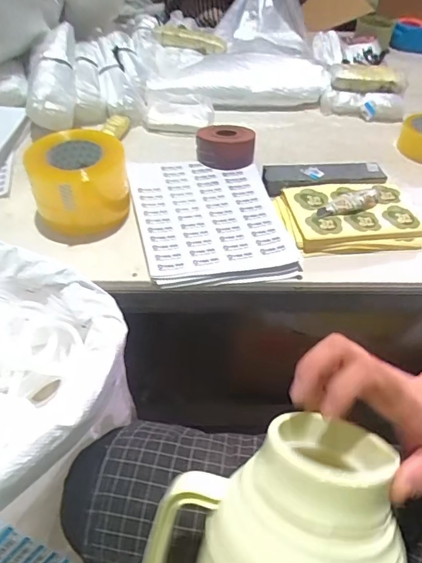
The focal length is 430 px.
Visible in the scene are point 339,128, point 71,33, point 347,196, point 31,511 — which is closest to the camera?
point 31,511

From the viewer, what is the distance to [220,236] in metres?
0.622

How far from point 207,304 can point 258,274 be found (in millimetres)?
86

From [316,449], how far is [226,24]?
3.630 ft

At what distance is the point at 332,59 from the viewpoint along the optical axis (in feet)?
3.088

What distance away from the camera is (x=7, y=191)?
0.708 m

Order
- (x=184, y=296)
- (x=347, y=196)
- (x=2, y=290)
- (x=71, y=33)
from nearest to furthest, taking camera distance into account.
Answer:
(x=2, y=290) → (x=184, y=296) → (x=347, y=196) → (x=71, y=33)

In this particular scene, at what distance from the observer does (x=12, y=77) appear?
899mm

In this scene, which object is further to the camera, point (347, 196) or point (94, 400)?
point (347, 196)

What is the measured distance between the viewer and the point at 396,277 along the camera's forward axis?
2.005 ft

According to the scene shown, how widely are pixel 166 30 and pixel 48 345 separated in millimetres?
894

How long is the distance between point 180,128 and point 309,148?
0.838 ft

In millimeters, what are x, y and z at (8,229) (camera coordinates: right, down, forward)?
(-301, -77, 643)

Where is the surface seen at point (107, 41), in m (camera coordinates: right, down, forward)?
(-0.247, -0.574, 1.038)

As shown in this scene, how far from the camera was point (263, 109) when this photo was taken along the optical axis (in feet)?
3.037

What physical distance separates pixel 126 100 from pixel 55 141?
275 millimetres

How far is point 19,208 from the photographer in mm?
687

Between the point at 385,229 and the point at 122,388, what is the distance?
429 mm

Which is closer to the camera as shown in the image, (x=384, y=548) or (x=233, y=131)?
(x=384, y=548)

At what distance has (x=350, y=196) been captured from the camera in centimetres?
65.5

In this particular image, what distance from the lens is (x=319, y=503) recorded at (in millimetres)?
246

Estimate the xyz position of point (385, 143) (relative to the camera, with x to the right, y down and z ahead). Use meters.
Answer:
(0.358, -0.283, 0.887)

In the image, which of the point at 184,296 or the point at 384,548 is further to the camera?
the point at 184,296
